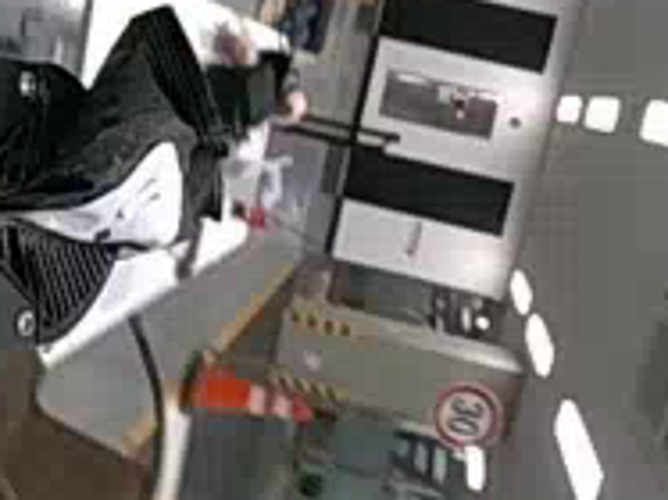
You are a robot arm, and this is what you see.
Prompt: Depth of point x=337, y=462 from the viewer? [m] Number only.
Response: 9.55

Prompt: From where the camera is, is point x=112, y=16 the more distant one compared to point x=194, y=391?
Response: no

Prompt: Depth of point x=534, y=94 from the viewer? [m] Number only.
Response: 8.67

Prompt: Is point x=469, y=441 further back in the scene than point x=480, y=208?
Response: no

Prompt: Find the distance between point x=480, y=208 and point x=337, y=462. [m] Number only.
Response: 3.53

